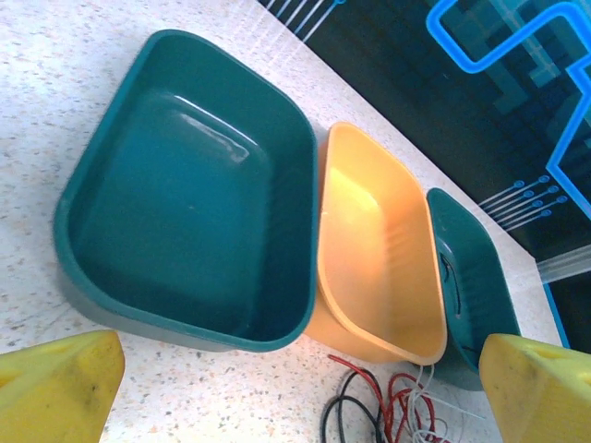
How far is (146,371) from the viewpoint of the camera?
0.222m

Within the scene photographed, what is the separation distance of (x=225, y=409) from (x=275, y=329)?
0.211 feet

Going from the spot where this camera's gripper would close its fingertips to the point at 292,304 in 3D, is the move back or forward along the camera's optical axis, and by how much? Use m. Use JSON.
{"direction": "forward", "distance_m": 0.161}

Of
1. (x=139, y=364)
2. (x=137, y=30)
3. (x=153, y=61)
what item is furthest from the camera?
(x=137, y=30)

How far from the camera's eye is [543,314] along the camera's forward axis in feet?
2.369

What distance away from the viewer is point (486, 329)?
0.469 metres

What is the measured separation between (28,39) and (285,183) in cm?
23.1

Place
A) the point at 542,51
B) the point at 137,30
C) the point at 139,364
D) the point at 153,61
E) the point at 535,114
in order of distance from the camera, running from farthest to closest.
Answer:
the point at 535,114 > the point at 542,51 > the point at 137,30 > the point at 153,61 > the point at 139,364

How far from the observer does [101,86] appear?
294mm

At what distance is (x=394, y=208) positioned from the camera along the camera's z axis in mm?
461

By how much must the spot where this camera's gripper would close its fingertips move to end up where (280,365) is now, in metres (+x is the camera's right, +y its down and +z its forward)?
(-0.013, 0.080, 0.192)

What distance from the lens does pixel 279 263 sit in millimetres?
293

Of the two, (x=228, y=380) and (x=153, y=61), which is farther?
(x=153, y=61)

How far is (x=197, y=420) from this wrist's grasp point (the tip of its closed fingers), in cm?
17.6

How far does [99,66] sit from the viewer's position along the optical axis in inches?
11.91

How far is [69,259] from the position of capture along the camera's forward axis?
0.162 meters

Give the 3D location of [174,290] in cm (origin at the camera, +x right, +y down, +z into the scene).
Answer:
(-8.6, 4.9, 25.4)

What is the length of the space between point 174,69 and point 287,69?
23.1cm

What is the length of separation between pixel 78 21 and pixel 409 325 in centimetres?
41.7

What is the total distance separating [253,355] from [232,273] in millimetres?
65

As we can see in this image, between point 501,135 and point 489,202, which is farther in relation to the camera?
point 489,202

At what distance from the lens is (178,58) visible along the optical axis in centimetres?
30.0

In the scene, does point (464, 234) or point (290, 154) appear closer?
point (290, 154)

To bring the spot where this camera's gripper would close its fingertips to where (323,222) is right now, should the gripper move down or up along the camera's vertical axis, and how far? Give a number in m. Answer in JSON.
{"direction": "up", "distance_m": 0.033}

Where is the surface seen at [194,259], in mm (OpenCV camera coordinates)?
(-77, 30, 275)

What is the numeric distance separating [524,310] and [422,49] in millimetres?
503

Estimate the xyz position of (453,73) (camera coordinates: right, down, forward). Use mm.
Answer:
(258, -240, 581)
